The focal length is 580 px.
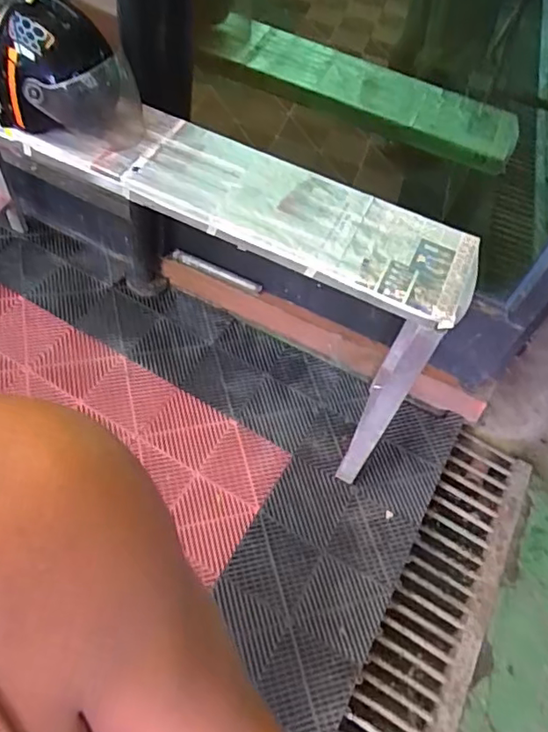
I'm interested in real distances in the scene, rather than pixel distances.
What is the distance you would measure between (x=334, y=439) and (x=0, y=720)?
1461 mm

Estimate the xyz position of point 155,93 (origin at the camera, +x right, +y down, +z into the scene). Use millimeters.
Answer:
(-344, -792, 1658)

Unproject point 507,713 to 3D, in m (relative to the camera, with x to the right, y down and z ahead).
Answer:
(0.526, 0.782, 1.328)

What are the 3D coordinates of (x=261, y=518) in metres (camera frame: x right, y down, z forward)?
(-0.033, 0.395, 1.500)

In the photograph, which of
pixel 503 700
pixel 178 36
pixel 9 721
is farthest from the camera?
pixel 178 36

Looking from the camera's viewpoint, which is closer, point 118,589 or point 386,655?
point 118,589

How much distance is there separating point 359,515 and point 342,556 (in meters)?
0.118

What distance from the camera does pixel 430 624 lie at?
1.430m

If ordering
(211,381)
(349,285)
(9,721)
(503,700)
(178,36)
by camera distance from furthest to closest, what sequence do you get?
1. (211,381)
2. (178,36)
3. (503,700)
4. (349,285)
5. (9,721)

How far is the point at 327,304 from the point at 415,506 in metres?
0.609

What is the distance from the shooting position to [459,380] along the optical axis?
1602mm

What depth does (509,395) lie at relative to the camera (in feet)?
5.882

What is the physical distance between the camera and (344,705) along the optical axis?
1310 mm

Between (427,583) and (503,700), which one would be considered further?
(427,583)

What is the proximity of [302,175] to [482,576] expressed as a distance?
1101 millimetres

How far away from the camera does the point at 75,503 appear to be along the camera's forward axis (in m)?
0.209

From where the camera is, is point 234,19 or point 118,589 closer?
point 118,589

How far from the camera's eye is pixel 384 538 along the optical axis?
1516mm

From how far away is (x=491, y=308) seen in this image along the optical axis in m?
1.448

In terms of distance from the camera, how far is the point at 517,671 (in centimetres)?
137.6

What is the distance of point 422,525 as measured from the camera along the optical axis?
155.9cm

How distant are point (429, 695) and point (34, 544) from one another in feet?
4.650

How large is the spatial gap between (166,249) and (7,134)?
0.623m
